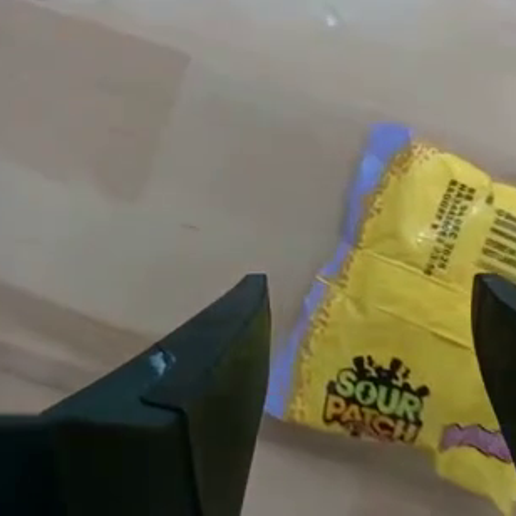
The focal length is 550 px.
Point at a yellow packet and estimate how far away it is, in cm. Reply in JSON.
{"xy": [376, 379], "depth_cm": 13.0}
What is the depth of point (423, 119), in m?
0.152
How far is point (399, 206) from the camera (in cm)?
13.8
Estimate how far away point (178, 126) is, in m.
0.150
